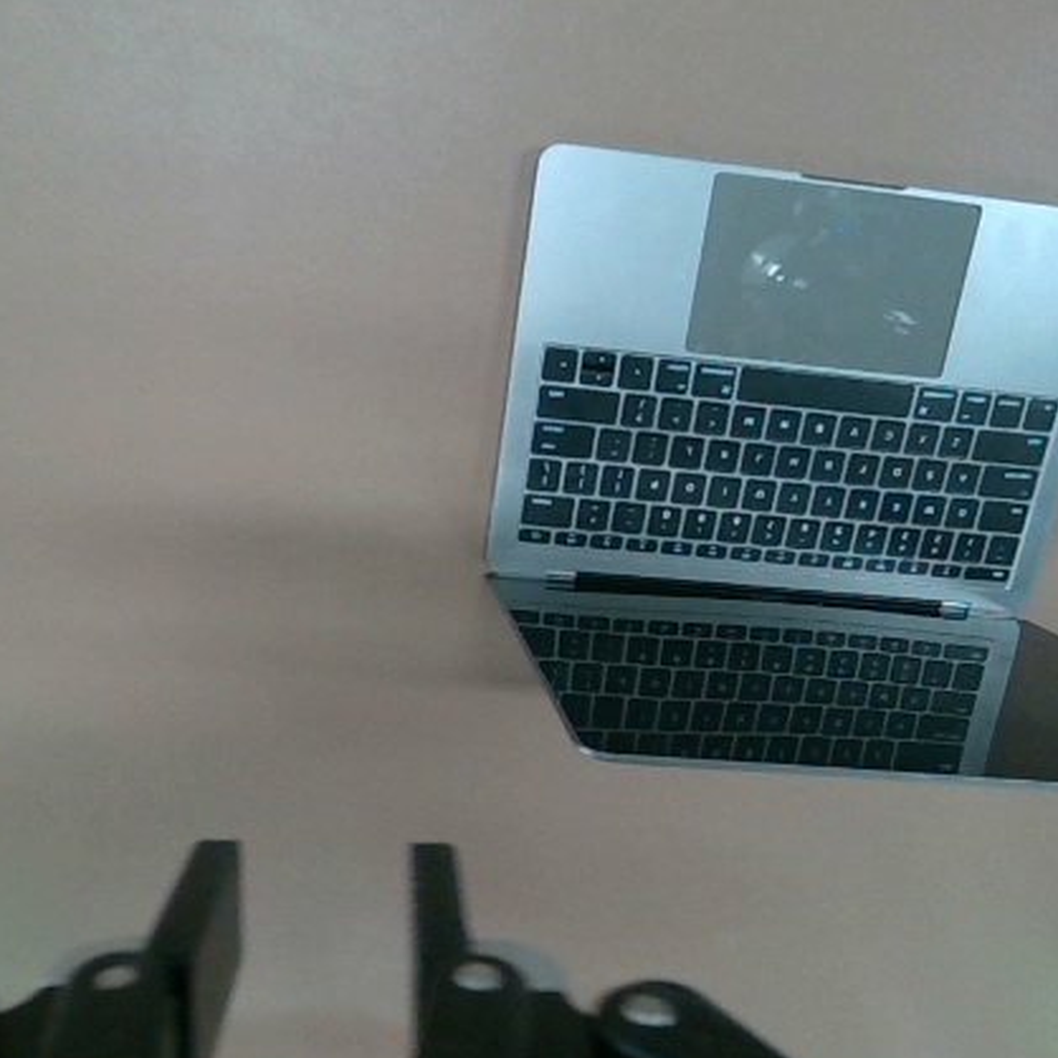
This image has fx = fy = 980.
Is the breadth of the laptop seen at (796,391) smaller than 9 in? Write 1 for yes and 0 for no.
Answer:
0
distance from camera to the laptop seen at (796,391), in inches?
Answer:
19.2 in
